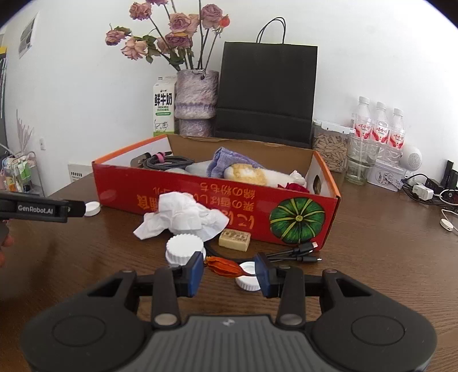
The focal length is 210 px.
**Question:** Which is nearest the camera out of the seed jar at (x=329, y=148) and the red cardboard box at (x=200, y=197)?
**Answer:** red cardboard box

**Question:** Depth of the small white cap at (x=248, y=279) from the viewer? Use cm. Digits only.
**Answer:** 18.0

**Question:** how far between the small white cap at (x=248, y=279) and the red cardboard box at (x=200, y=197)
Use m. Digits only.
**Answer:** 0.103

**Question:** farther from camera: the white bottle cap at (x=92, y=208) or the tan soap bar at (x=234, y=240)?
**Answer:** white bottle cap

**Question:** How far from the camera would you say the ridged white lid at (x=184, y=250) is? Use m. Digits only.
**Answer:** 0.198

